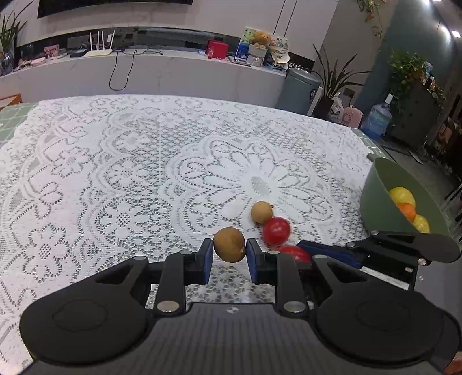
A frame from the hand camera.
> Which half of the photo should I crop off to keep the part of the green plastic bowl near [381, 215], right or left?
Left.
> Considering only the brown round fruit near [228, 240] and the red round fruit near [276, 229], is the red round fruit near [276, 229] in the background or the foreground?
The background.
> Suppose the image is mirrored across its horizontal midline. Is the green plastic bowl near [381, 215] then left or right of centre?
Right.
